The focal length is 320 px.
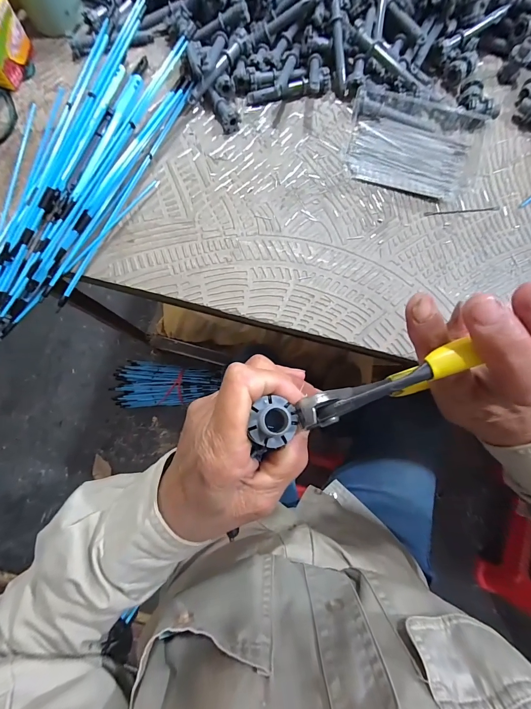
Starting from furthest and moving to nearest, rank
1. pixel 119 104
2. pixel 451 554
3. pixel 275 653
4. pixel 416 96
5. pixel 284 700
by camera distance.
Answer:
pixel 451 554 → pixel 416 96 → pixel 119 104 → pixel 275 653 → pixel 284 700

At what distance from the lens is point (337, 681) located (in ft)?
0.562

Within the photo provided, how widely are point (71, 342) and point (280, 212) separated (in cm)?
97.3

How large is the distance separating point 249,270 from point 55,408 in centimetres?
99.5

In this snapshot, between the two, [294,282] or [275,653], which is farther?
[294,282]

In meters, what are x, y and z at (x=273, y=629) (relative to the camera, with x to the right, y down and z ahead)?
(0.005, 0.177, 0.204)

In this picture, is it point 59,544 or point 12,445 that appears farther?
point 12,445

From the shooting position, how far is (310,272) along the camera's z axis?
13.15 inches

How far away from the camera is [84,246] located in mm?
323

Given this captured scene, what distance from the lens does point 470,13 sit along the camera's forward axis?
1.155 feet

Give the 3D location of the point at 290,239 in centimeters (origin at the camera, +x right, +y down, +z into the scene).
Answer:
(2.7, -12.4, 34.2)

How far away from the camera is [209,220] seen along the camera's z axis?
1.121ft

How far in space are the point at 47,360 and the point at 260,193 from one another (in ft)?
3.398

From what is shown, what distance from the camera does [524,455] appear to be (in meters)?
0.208

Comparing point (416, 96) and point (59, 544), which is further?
point (416, 96)

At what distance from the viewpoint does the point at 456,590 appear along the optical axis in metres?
0.947

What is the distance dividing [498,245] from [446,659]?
0.366 meters

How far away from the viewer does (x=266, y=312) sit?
325 mm

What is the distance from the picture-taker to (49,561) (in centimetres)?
19.8

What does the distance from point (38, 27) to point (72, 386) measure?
916 millimetres

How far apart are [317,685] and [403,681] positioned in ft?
0.173

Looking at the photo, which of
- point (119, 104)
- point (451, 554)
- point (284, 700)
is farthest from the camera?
point (451, 554)

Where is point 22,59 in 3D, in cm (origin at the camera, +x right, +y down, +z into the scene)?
(-27.4, -33.2, 35.7)
